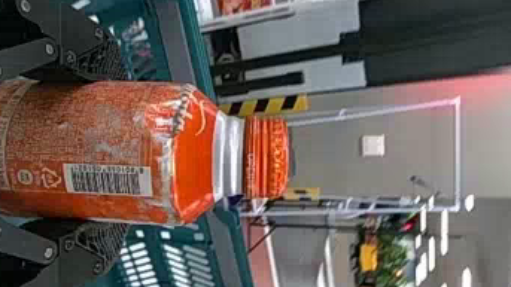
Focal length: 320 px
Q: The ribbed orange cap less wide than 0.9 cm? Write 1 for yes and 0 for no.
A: 0
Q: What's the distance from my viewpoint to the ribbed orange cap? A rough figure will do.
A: approximately 14 cm
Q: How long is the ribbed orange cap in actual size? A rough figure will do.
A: approximately 4 cm
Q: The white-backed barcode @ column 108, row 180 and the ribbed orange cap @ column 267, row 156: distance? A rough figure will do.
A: approximately 7 cm
